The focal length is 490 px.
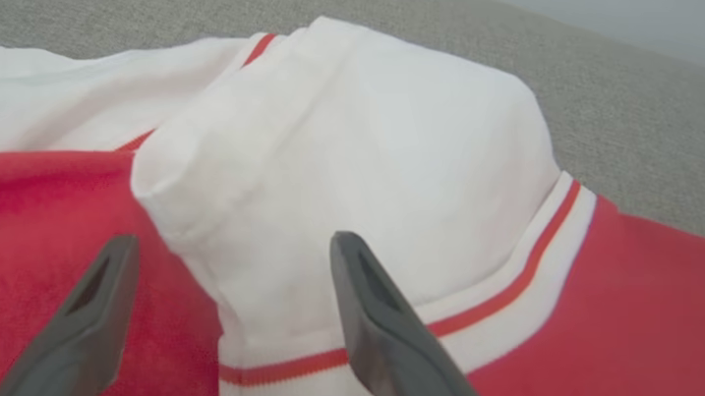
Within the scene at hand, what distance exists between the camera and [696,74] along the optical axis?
0.25 metres

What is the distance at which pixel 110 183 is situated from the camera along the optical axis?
4.70 inches

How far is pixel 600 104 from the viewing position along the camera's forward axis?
0.723 feet

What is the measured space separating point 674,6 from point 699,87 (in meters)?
0.21

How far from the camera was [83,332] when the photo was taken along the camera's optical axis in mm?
71

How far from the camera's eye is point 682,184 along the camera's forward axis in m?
0.20

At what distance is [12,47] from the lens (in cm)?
16.1

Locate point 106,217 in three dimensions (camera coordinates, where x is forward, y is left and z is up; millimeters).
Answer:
(114, 63, -4)

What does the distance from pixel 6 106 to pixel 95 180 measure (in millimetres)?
37

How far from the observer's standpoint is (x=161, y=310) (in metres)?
0.11

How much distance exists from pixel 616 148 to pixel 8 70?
22.7 cm

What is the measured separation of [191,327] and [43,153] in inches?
2.38

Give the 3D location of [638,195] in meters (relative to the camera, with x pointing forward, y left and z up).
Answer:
(0.194, -0.101, 0.000)

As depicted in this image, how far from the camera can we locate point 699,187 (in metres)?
0.20

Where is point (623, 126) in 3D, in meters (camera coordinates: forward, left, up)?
(0.215, -0.106, 0.028)

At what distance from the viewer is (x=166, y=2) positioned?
0.637 ft
